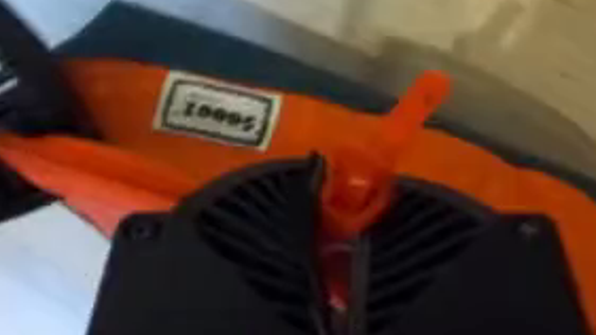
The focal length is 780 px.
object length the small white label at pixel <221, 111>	0.040 meters
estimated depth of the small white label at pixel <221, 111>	0.254 meters
